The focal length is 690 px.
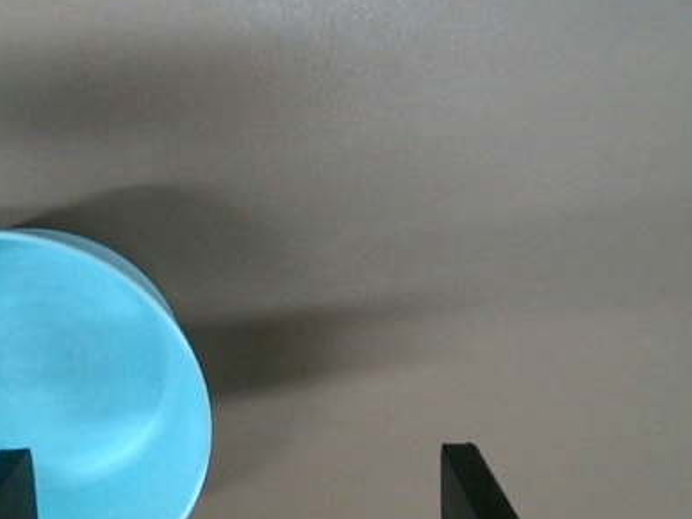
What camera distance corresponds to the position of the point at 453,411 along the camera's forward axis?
0.265 metres

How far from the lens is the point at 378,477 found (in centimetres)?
27.0

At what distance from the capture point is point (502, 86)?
0.230 metres

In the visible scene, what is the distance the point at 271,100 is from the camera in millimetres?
220

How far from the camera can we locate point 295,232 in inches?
9.28

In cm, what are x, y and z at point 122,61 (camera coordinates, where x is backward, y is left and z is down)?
(-21.0, 7.1, -6.3)

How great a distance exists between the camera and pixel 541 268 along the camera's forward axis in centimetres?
25.3

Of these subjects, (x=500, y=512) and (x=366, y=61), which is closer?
(x=500, y=512)

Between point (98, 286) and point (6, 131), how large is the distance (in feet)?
0.194

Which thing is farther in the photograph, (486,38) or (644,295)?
(644,295)

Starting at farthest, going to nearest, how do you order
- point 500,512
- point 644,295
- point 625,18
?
point 644,295, point 625,18, point 500,512

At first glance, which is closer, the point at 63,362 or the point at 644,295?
the point at 63,362

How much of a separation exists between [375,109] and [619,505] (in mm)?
187

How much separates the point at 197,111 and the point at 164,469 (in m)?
0.119

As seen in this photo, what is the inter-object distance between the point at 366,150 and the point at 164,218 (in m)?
0.071

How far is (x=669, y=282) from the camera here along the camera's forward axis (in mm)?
262

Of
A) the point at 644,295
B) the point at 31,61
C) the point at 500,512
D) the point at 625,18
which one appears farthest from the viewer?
the point at 644,295

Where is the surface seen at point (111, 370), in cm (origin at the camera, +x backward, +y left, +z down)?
(-23.9, 8.2, 3.9)

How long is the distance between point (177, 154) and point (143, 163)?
1.2cm

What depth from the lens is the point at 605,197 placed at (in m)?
0.248

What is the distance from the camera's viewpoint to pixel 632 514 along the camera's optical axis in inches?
11.46

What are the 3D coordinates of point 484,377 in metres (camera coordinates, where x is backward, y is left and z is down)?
(-0.263, -0.050, 0.043)

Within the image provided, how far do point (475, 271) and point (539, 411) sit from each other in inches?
2.46
